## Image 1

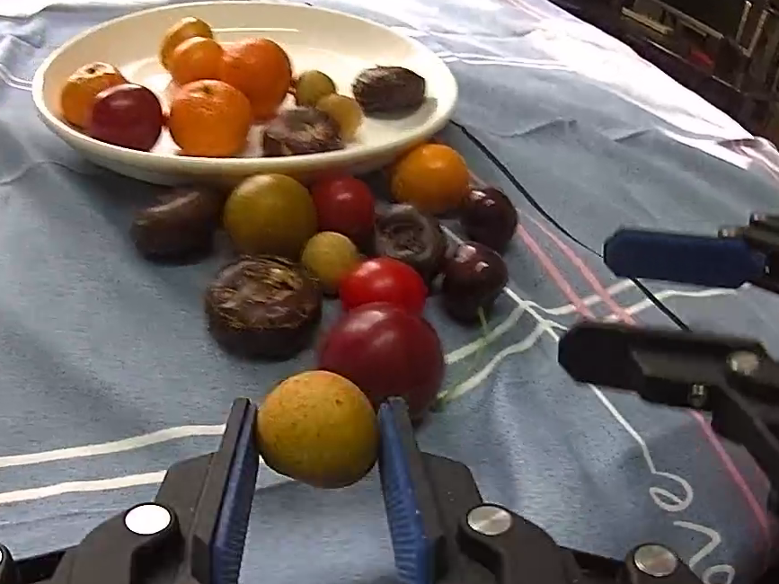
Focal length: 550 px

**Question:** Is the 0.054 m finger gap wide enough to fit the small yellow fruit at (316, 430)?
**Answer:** Yes.

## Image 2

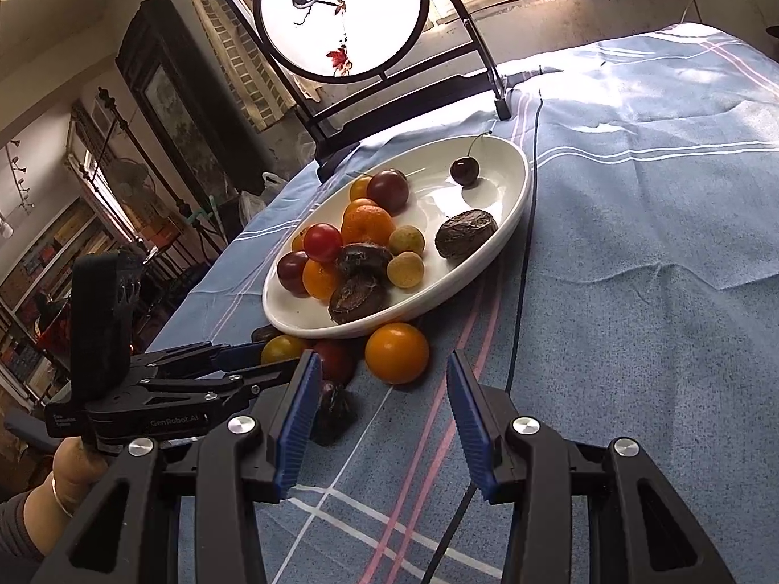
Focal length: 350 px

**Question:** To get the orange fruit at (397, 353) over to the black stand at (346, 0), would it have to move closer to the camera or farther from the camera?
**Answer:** farther

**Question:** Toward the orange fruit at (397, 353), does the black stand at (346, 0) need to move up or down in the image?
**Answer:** down

